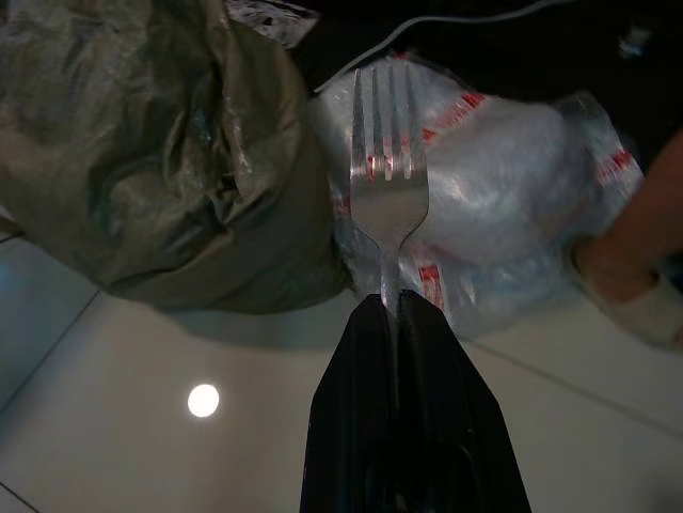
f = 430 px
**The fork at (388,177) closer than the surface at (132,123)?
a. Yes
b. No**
a

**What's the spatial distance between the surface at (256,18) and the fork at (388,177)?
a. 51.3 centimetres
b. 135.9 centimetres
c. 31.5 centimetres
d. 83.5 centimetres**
b

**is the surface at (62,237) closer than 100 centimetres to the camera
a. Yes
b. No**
a

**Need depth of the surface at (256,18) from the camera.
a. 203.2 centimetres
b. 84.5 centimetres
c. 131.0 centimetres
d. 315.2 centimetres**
c

